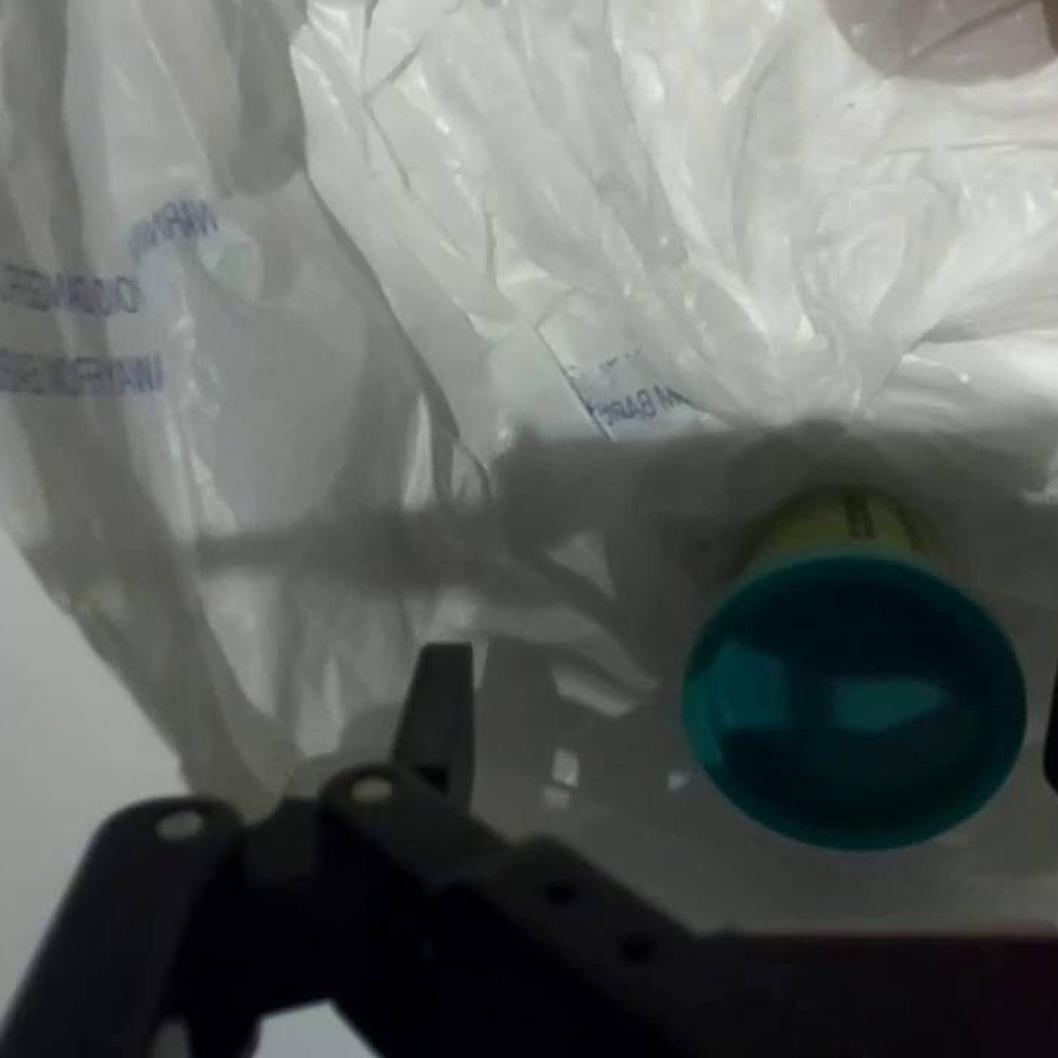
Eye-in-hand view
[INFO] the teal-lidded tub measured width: 51 millimetres
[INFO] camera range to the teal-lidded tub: 170 millimetres
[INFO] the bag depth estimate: 199 millimetres
